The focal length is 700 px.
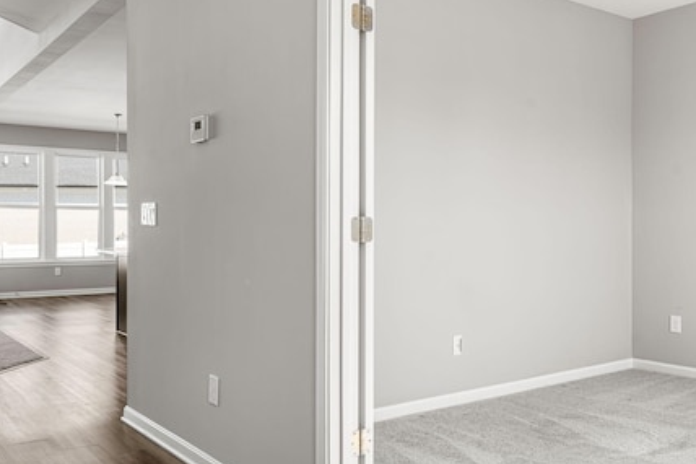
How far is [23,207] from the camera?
11125mm

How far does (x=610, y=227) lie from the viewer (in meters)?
5.34

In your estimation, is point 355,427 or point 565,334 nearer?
point 355,427

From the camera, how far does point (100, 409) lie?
429cm

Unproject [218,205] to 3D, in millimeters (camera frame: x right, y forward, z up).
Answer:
(-558, 3074, 113)

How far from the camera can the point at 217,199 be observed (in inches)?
122

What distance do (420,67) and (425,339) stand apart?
165 centimetres

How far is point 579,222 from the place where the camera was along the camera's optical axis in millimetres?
5129

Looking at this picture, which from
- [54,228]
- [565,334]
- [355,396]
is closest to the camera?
[355,396]

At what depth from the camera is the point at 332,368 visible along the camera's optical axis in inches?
94.2

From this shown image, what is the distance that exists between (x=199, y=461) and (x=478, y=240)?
89.0 inches

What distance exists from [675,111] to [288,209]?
3.82 metres

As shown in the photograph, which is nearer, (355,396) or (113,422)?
(355,396)

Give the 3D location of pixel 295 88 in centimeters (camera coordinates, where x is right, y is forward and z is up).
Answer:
(-19, 256, 52)

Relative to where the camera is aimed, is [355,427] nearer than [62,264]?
Yes

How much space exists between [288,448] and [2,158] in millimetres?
9817

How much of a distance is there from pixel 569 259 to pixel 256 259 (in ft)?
9.92

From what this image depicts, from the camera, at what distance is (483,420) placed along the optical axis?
13.1 ft

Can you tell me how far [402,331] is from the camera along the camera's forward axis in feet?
13.6

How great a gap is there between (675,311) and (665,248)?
0.48 meters

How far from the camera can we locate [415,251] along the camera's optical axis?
4226 millimetres

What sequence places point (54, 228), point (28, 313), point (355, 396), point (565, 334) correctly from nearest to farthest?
point (355, 396)
point (565, 334)
point (28, 313)
point (54, 228)

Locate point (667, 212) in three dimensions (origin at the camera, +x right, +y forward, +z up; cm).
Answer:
(244, 525, 15)
